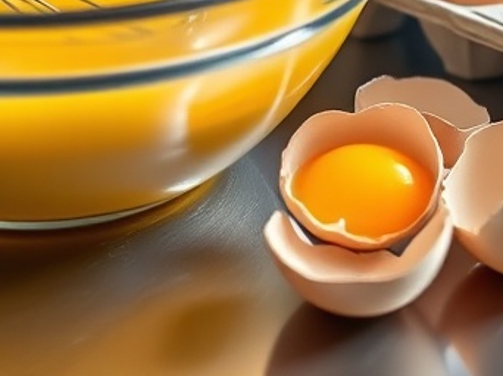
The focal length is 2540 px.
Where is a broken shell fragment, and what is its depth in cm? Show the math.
Position in the image: (358, 268)
Edge pixels: (275, 265), (440, 268)
Size in the image = √((440 - 275)² + (268 - 265)²) = 165 px
Physical size ≈ 4.5 cm
Distance = focal length · physical size / size in the image = 2540 · 4.5 / 165 = 69.3 cm
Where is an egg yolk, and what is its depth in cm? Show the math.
Position in the image: (365, 188)
Edge pixels: (293, 184), (430, 194)
Size in the image = √((430 - 293)² + (194 - 184)²) = 137 px
Physical size ≈ 3.8 cm
Distance = focal length · physical size / size in the image = 2540 · 3.8 / 137 = 70.5 cm
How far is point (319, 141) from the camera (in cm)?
72.5
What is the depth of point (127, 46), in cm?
65.8
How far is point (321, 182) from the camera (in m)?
0.715
